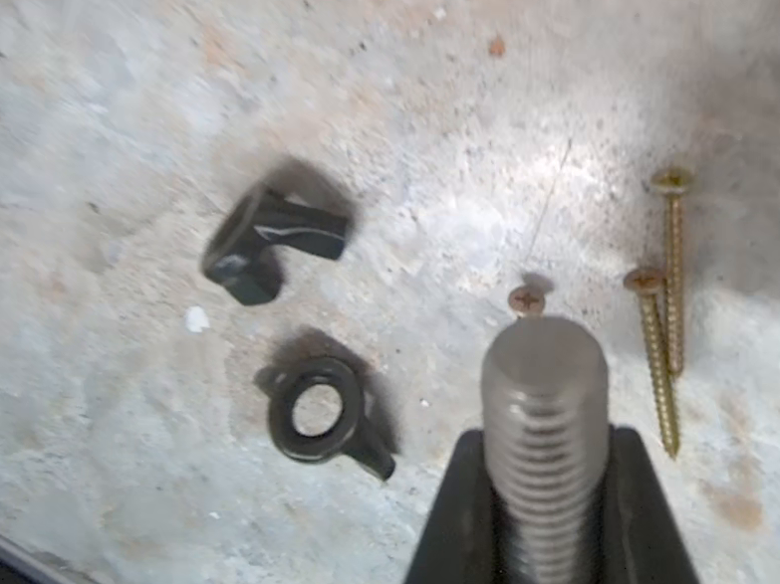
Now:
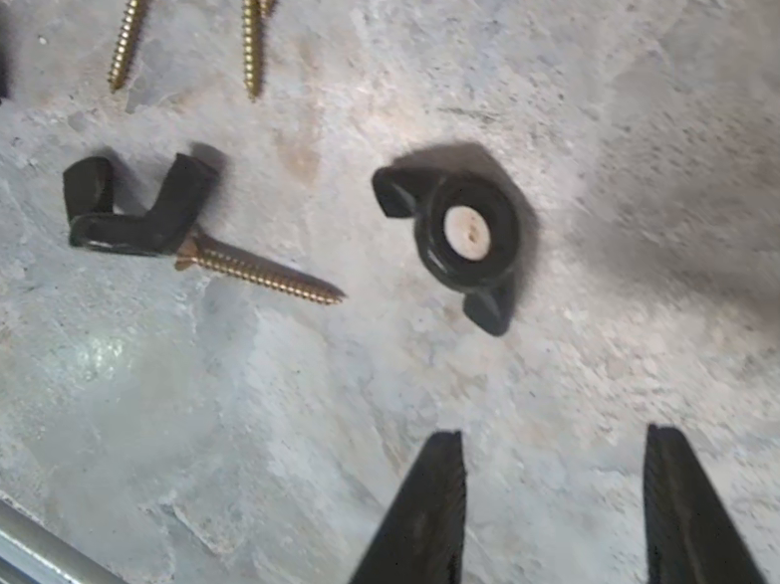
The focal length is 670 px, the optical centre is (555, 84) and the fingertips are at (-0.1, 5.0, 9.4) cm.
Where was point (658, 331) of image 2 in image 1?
out of view
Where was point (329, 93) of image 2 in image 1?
[764, 444]
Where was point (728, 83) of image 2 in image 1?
out of view
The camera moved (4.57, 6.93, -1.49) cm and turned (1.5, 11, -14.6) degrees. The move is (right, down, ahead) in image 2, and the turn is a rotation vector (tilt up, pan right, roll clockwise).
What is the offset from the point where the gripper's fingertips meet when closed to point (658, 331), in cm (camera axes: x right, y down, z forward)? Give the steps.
Match in image 1: out of view, so can't triangulate
Estimated depth ≈ 13.4 cm
Right of the camera ≈ 2.1 cm
Down from the camera ≈ 4.6 cm
From the fingertips = (right, down, depth) - fingertips = (2.1, 4.6, 13.4) - (-0.1, 5.0, 9.4) = (2.2, -0.4, 4.0) cm
If I closed now, would that point be between the fingertips? no
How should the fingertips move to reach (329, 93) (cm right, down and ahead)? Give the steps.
Match in image 1: (764, 444)
Lens distortion: small
Without the rotation = (764, 444) rotated by (-1.5, -11, 14.6) degrees = (536, 481)
Shift in y = 481 - 93 = 388 px
Pixels from centre = 481 - 84 = 397 px
Depth = (focal length · move down - pixels from centre · move ahead) / shift = (670 · 6.93 - 397 · (-1.49)) / 388 = (4643.1 - (-591.53)) / 388 = 5234.63 / 388 = 13.5 cm
Right of the camera = (x - centre x) · depth / focal length = (329 - 555) · 13.5 / 670 = -4.6 cm
Down from the camera = (y - centre y) · depth / focal length = (93 - 84) · 13.5 / 670 = 0.2 cm
From the fingertips = (right, down, depth) - fingertips = (-4.6, 0.2, 13.5) - (-0.1, 5.0, 9.4) = (-4.5, -4.8, 4.1) cm
If I closed now, would that point be between the fingertips? no
